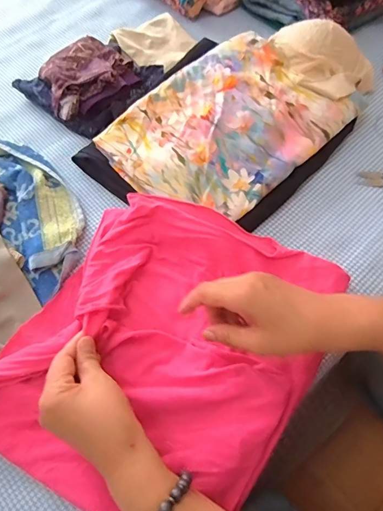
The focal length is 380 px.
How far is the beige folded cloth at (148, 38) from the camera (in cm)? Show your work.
Edge pixels: (121, 27), (166, 72)
Real size ≈ 10.4 cm
Size in pixels = √((166 − 121)² + (72 − 27)²) = 64 px
Distance = focal length × real size ÷ size in pixels = 380 × 10.4 ÷ 64 = 61.8 cm
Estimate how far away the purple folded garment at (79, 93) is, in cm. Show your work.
Edge pixels: (12, 84), (163, 70)
Real size ≈ 23.3 cm
Size in pixels = √((163 − 12)² + (84 − 70)²) = 152 px
Distance = focal length × real size ÷ size in pixels = 380 × 23.3 ÷ 152 = 58.2 cm
